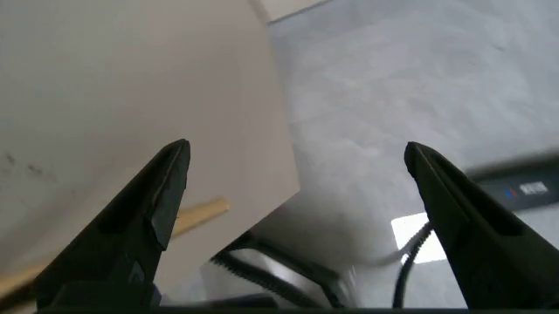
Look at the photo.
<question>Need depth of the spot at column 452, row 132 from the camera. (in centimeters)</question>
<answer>62.3 centimeters</answer>
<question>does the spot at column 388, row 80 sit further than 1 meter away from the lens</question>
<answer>No</answer>
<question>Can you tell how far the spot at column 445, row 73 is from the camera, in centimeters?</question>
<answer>64.3 centimeters</answer>
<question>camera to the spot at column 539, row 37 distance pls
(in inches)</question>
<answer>23.3 inches</answer>
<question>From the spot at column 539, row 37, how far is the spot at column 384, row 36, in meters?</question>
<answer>0.306 meters</answer>
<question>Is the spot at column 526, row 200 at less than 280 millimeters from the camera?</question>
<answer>No</answer>
